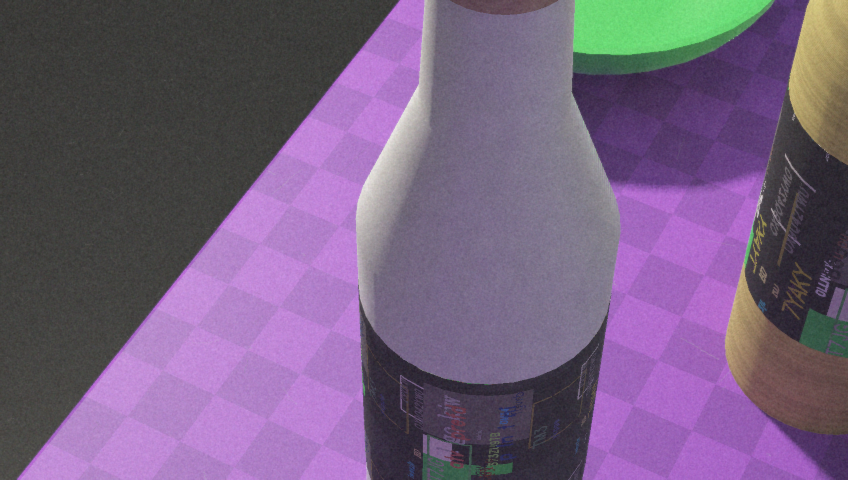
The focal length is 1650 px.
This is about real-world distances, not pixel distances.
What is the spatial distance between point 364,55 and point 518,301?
0.266 metres

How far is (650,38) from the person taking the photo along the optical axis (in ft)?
1.981

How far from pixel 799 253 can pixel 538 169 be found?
0.138 meters

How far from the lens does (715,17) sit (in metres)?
0.603

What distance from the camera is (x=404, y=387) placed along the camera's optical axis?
15.18 inches

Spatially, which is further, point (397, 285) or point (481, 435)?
point (481, 435)

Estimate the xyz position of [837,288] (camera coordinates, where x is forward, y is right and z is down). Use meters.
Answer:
(0.449, 0.112, 0.013)

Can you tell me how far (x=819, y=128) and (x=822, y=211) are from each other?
0.026m

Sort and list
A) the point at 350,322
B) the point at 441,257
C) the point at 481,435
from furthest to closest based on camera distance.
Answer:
the point at 350,322 > the point at 481,435 > the point at 441,257

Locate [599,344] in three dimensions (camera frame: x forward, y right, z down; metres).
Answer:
(0.390, 0.042, 0.025)

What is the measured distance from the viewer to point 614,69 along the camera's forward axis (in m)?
0.562

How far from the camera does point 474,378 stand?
37.1cm

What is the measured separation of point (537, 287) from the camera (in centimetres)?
35.2

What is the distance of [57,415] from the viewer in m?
1.625

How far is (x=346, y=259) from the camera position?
54.3 cm

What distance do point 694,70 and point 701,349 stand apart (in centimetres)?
12.5

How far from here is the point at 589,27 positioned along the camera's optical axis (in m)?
0.607

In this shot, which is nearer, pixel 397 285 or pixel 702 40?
pixel 397 285

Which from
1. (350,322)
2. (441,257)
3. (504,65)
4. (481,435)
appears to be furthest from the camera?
(350,322)

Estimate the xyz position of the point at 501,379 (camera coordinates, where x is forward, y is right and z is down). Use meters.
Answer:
(0.372, 0.017, 0.031)

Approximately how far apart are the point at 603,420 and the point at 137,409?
14.3 centimetres

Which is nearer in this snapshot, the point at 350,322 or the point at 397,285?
the point at 397,285

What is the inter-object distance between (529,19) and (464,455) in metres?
0.128
